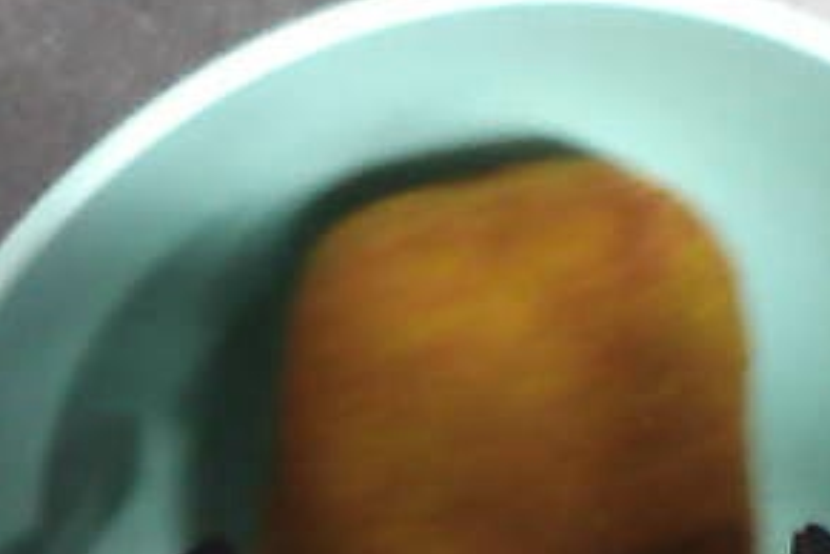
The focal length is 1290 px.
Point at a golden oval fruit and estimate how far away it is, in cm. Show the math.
Position in the image: (506, 426)
Edge pixels: (269, 496), (751, 496)
Size in the image = 751 - 269 = 482 px
True size ~ 4.8 cm
Depth = focal length * true size / size in the image = 1290 * 4.8 / 482 = 12.8 cm
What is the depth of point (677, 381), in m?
0.12
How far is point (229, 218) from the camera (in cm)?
13.4
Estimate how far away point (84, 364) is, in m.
0.13
